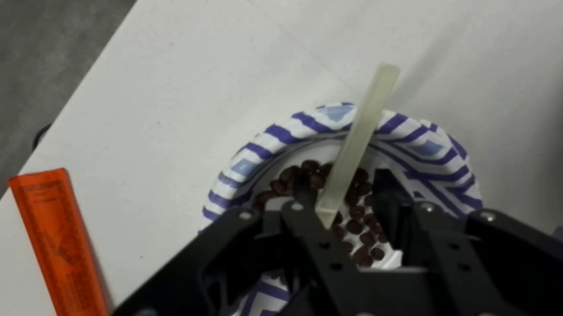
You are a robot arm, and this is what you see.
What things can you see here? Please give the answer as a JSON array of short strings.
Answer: ["patterned paper bowl", "dark brown bean-like pieces", "pale stick", "orange packet", "black gripper", "white tabletop", "grey floor"]
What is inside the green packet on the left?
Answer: The packet is orange; its contents aren't visible.
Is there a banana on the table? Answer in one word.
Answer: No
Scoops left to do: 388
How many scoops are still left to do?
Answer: There are 388 scoops left to do.
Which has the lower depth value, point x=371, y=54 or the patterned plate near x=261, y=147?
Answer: patterned plate near x=261, y=147
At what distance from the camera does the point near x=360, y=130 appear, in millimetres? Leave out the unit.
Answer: 160
